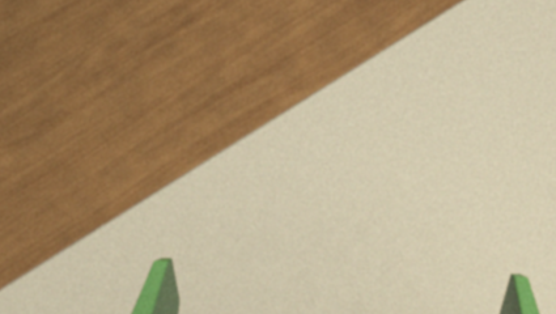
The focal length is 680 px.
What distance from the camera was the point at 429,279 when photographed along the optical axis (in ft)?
1.152

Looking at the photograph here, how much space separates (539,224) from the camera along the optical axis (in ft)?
1.134

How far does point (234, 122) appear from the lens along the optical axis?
1245 millimetres

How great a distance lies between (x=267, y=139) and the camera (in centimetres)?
39.7

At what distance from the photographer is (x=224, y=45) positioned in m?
1.301

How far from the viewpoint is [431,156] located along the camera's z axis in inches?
14.60

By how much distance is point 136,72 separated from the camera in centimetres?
132.6
